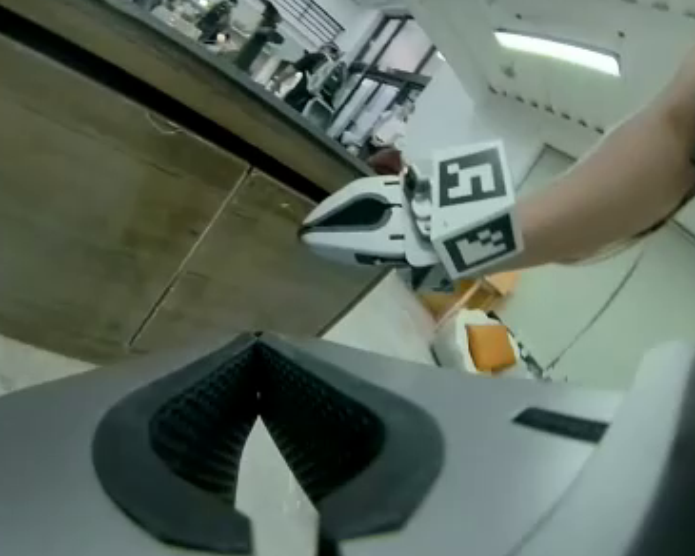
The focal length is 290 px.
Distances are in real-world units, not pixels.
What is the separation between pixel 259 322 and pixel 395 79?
618.8cm

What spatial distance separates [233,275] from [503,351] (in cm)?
261.8

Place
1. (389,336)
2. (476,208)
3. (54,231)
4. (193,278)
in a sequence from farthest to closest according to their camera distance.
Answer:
(389,336) > (193,278) > (54,231) > (476,208)

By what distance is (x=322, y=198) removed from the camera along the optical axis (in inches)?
16.78

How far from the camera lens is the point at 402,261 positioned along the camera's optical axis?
0.864 feet

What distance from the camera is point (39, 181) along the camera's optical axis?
199 mm

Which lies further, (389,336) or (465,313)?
(465,313)

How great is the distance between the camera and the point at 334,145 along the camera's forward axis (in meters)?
0.362

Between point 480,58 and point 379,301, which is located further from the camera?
point 480,58

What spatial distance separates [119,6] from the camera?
12.8cm

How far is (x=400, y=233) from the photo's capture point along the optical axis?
0.852 ft

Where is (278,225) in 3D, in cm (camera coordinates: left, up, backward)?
(10.1, 7.7, -42.4)

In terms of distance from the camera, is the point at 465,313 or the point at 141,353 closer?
the point at 141,353

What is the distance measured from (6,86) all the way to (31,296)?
348 millimetres

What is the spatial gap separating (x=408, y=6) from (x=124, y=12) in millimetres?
3829

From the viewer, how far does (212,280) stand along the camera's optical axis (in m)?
0.445

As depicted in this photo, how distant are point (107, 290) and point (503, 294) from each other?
3.664 m

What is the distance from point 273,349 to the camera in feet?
0.353

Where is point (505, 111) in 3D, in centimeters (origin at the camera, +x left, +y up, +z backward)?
(-248.7, 222.7, -379.8)

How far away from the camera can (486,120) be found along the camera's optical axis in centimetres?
397.0

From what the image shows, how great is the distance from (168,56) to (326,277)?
0.454 m

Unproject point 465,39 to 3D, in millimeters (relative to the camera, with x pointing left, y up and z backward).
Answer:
(-1743, 2821, -2936)

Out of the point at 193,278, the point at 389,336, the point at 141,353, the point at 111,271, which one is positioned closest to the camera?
the point at 111,271
